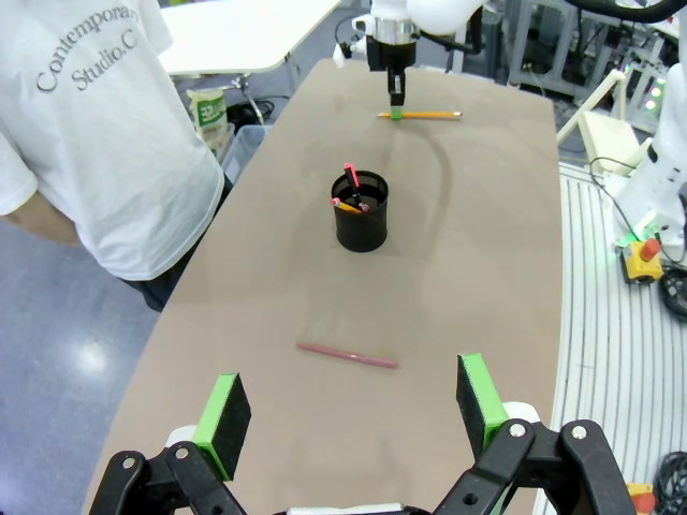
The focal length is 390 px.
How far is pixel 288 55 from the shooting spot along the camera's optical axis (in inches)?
38.77

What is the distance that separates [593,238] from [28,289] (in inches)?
103.77

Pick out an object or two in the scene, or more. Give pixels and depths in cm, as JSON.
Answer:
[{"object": "red stop button", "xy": [645, 248], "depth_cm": 64.2}]

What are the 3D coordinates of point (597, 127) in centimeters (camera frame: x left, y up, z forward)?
(-83.3, 45.7, 105.5)

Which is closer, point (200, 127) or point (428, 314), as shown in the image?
point (428, 314)

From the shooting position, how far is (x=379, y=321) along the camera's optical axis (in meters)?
0.554

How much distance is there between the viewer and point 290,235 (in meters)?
0.640

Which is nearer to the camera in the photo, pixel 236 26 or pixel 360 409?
pixel 360 409

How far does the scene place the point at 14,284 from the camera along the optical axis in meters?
1.770

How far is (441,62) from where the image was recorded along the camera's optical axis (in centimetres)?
257.6

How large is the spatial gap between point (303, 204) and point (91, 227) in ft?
1.334

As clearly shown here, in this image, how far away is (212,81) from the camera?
2.560 meters

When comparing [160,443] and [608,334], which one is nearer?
[160,443]

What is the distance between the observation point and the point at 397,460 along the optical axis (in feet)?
1.478

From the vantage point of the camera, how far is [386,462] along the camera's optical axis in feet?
1.478

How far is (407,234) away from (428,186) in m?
0.115

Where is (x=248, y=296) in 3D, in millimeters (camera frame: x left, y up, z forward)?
(152, -50, 585)

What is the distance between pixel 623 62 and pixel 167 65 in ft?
8.714
